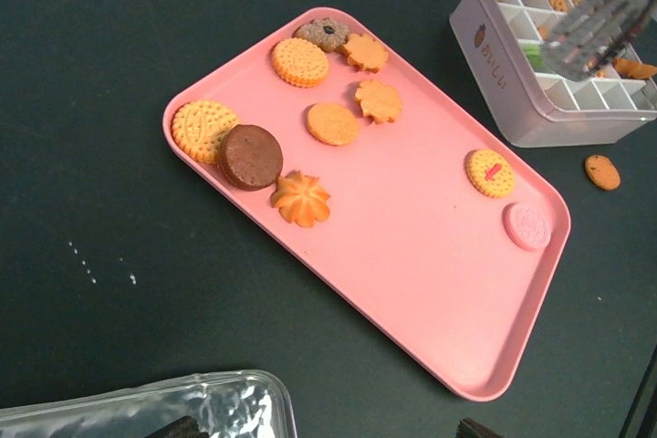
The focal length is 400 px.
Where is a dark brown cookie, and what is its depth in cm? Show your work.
Pixel: (251, 151)
Edge pixels: (219, 150), (282, 165)
Apparent size = √((282 − 219)² + (165 − 150)²) = 65 px
Physical size ≈ 4.3 cm
Depth = focal length × physical size / apparent size = 400 × 4.3 / 65 = 26.5 cm
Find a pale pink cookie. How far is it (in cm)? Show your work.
Pixel: (527, 228)
Edge pixels: (507, 208), (545, 245)
Apparent size = √((545 − 507)² + (245 − 208)²) = 53 px
Physical size ≈ 4.5 cm
Depth = focal length × physical size / apparent size = 400 × 4.5 / 53 = 34.0 cm
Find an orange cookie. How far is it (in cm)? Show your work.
Pixel: (299, 58)
Edge pixels: (273, 49), (326, 75)
Apparent size = √((326 − 273)² + (75 − 49)²) = 59 px
Physical size ≈ 4.8 cm
Depth = focal length × physical size / apparent size = 400 × 4.8 / 59 = 32.5 cm
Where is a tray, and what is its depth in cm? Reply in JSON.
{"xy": [411, 251], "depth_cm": 30.1}
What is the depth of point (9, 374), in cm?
19.8
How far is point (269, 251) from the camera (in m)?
0.267
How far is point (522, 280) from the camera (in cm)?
32.5
